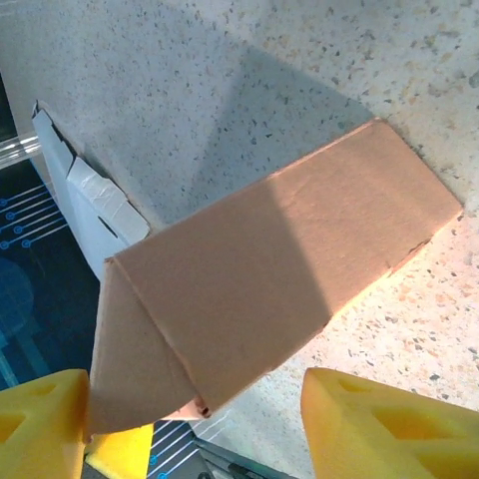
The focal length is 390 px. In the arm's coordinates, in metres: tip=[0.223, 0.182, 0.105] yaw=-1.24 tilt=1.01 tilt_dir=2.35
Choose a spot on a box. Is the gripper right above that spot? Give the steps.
Box: pixel (269, 269)
Going straight down, the gripper lands at: (196, 388)
Offset right in the picture ≈ -0.010 m, after correcting for the viewing angle (in raw pixels, the point is right of the landing spot)
Offset up in the picture ≈ 0.013 m
Picture right, in the arm's axes = (cos(yaw), sin(yaw)) = (cos(-1.24), sin(-1.24)) = (0.325, -0.946)
Picture up, in the arm's axes = (-sin(yaw), cos(yaw)) = (0.946, 0.325)
Move = offset right · picture right + offset up · picture up = -0.010 · (0.325, -0.946) + 0.013 · (0.946, 0.325) = (0.009, 0.014) m
New position = tip + move = (0.223, 0.182) + (0.009, 0.014) = (0.232, 0.196) m
Distance to move = √(0.009² + 0.014²) = 0.017 m
Lined up (within 0.02 m)? 0.017 < 0.02, so yes
